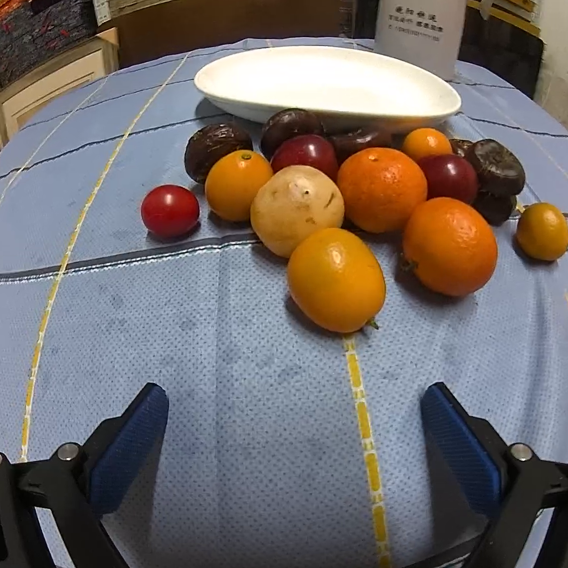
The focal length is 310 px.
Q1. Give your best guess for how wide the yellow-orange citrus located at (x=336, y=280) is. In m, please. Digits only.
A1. 0.035

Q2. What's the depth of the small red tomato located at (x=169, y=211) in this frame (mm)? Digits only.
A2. 140

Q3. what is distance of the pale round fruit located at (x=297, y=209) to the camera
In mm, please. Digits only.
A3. 123

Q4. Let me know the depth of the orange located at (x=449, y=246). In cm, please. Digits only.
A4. 11.2

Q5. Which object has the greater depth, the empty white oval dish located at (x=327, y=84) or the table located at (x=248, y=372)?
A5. empty white oval dish

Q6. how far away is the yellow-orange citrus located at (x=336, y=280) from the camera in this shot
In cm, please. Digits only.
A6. 10.7

